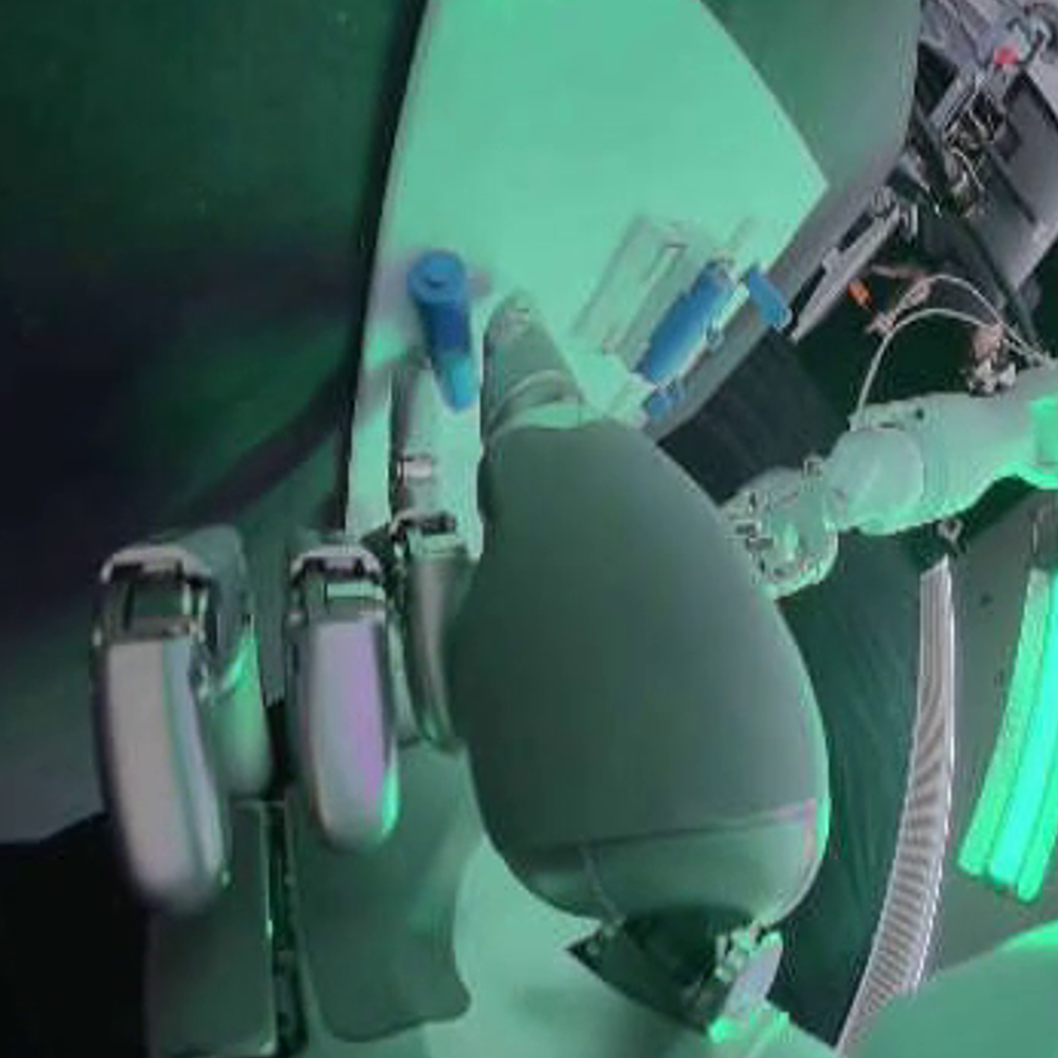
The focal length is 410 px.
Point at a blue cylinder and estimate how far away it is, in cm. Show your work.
Position in the image: (680, 331)
Edges: (649, 377), (725, 263)
Size in pixels = √((725 − 649)² + (377 − 263)²) = 137 px
Physical size ≈ 6.3 cm
Distance = focal length × physical size / size in pixels = 410 × 6.3 / 137 = 18.9 cm
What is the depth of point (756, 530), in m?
0.364
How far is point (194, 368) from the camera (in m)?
0.081
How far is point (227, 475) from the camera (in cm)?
11.3
